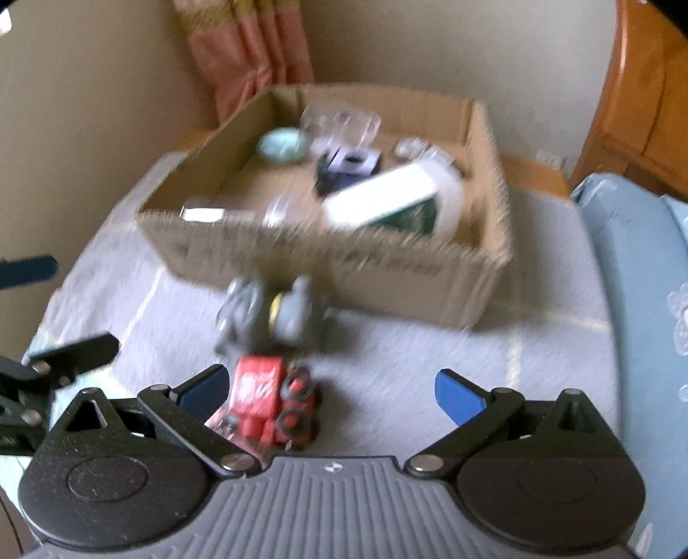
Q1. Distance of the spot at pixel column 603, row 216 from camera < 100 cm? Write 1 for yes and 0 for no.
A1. 1

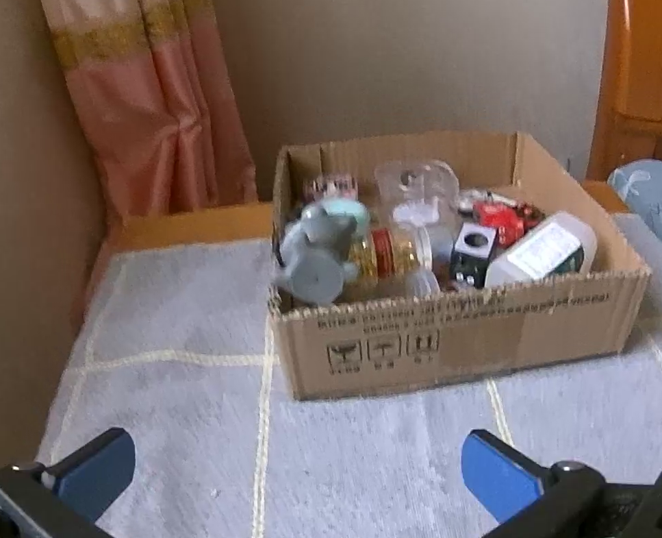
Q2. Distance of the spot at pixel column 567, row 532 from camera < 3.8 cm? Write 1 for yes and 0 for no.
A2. 0

